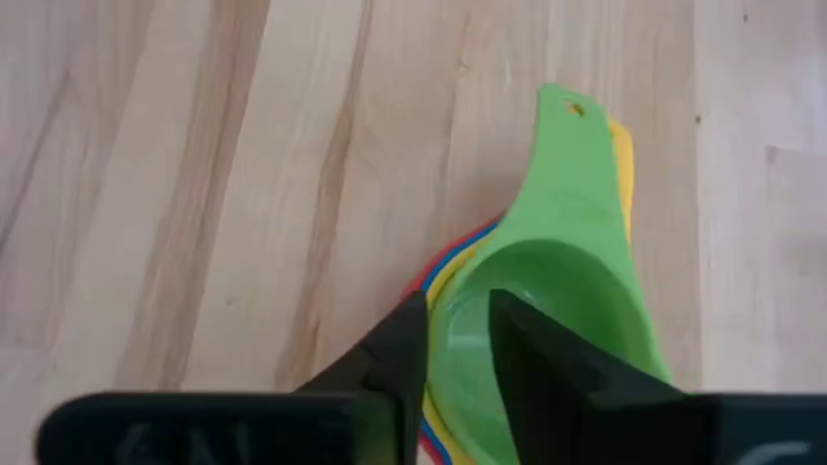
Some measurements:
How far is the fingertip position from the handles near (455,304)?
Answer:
0.012 meters
